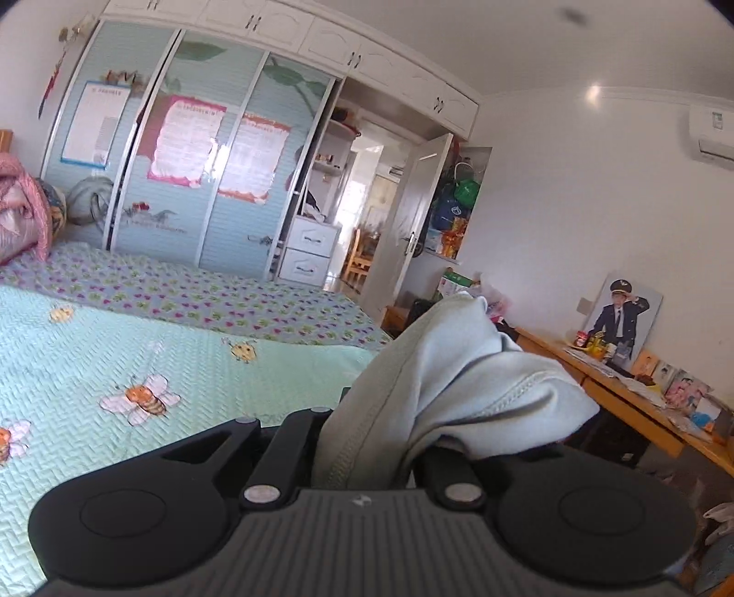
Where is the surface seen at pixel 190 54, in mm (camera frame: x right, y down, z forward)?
(-1187, -1792, 1651)

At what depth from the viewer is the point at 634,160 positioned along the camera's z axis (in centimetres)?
140.7

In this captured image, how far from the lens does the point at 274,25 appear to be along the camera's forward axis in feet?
5.81

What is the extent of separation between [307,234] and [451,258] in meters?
1.21

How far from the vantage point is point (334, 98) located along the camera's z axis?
2.22m

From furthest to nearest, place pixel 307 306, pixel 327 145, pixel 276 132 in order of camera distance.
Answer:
pixel 327 145, pixel 276 132, pixel 307 306

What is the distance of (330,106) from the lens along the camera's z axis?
2246 millimetres

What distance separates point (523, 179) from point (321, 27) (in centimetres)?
191.7

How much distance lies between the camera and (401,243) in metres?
3.01

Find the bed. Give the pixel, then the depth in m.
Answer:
(92, 358), 0.595 m

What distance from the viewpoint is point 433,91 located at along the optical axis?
2.44m

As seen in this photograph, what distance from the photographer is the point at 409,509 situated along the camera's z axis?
0.06 metres

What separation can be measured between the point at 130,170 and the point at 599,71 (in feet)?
10.78

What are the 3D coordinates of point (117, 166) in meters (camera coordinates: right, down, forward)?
(-1.688, -1.006, 1.764)

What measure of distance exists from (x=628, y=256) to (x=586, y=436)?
1025 mm

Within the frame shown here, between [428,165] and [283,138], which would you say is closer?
[283,138]

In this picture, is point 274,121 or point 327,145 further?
point 327,145

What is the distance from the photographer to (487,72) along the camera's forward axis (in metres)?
2.15
